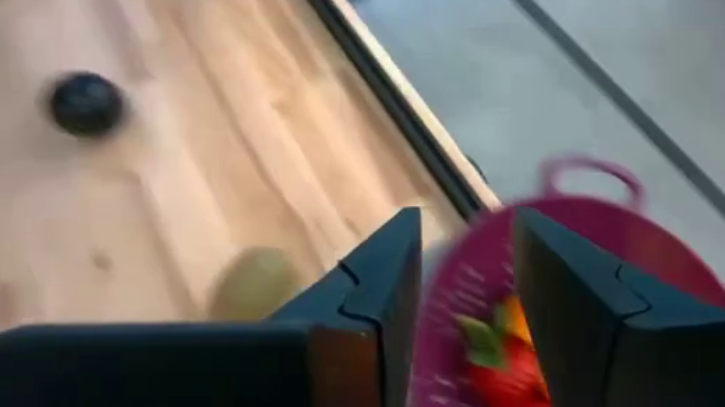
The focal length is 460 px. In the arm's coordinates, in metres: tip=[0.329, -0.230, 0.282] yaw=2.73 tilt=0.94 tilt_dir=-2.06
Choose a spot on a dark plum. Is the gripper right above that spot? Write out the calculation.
Dark plum: pixel (85, 103)
Spot straight below the gripper: (432, 324)
Error right in the picture ≈ -0.285 m
Error up in the picture ≈ 0.198 m
Picture right, in the arm's axes = (cos(yaw), sin(yaw)) = (cos(2.73), sin(2.73)) = (-0.916, 0.400)
Picture up, in the arm's axes = (-sin(yaw), cos(yaw)) = (-0.400, -0.916)
Move = error right × picture right + error up × picture up = -0.285 × (-0.916, 0.400) + 0.198 × (-0.400, -0.916) = (0.182, -0.295) m
Target = tip + move = (0.329, -0.230) + (0.182, -0.295) = (0.511, -0.525) m
Distance to move = √(0.182² + (-0.295)²) = 0.347 m
Lined up (within 0.02 m)? 0.347 ≥ 0.02, so no
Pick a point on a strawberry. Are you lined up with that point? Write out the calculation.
Strawberry: pixel (487, 340)
Spot straight below the gripper: (432, 324)
Error right in the picture ≈ 0.027 m
Error up in the picture ≈ -0.004 m
Picture right, in the arm's axes = (cos(yaw), sin(yaw)) = (cos(2.73), sin(2.73)) = (-0.916, 0.400)
Picture up, in the arm's axes = (-sin(yaw), cos(yaw)) = (-0.400, -0.916)
Move = error right × picture right + error up × picture up = 0.027 × (-0.916, 0.400) + (-0.004) × (-0.400, -0.916) = (-0.023, 0.014) m
Target = tip + move = (0.329, -0.230) + (-0.023, 0.014) = (0.306, -0.216) m
Distance to move = √((-0.023)² + 0.014²) = 0.027 m
Lined up (within 0.02 m)? 0.027 ≥ 0.02, so no
